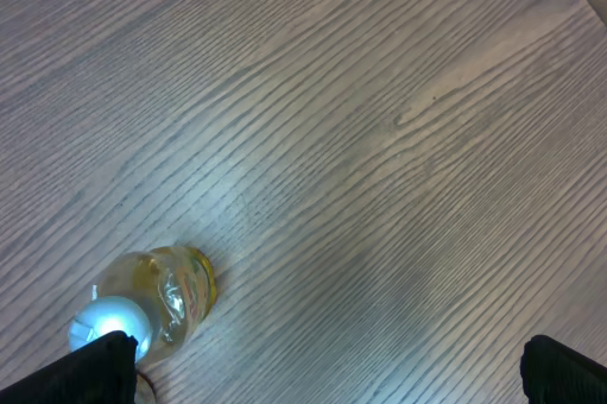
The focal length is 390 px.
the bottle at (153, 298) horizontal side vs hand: left
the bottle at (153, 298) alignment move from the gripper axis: left: 0.09m; down: 0.04m
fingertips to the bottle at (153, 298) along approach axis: 0.08m
